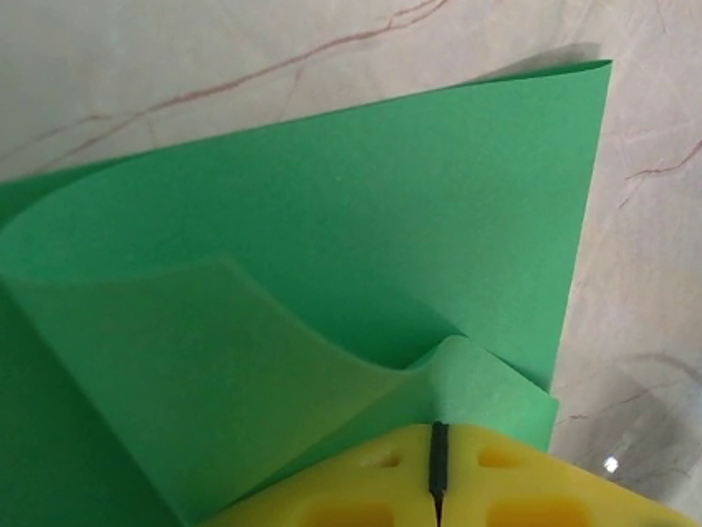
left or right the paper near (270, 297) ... left
